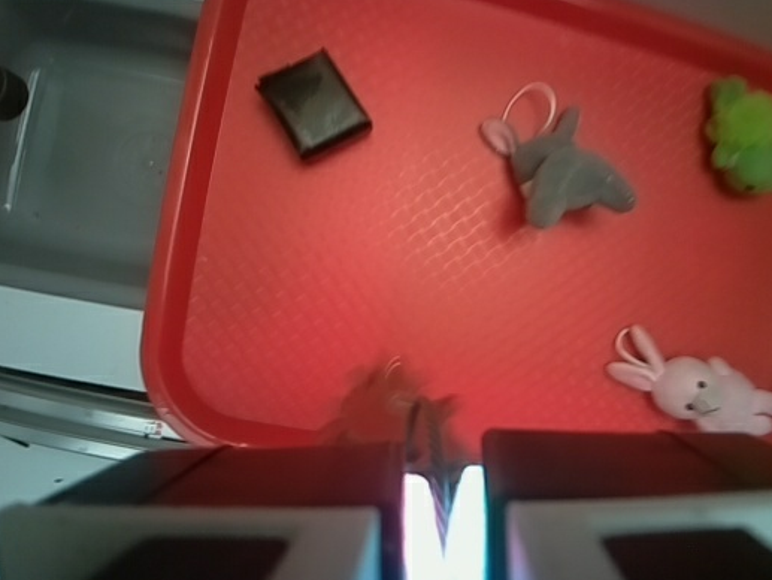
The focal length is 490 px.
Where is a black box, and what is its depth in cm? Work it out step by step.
Location: (311, 100)
Edge pixels: (289, 66), (338, 143)
Span in pixels = √((338 - 289)² + (143 - 66)²) = 91 px
Real span ≈ 4.7 cm
Depth = focal length · real span / span in pixels = 490 · 4.7 / 91 = 25.3 cm
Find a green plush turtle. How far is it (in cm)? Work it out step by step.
Location: (747, 135)
Edge pixels: (741, 79), (749, 194)
Span in pixels = √((749 - 741)² + (194 - 79)²) = 115 px
Real span ≈ 7.3 cm
Depth = focal length · real span / span in pixels = 490 · 7.3 / 115 = 31.1 cm
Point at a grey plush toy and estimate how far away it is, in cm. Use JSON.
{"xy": [565, 178], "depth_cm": 24.7}
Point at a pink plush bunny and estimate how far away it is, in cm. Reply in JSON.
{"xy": [701, 389], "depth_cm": 29.0}
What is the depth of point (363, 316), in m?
0.29
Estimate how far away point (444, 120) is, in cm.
28.6
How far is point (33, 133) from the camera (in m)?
0.29
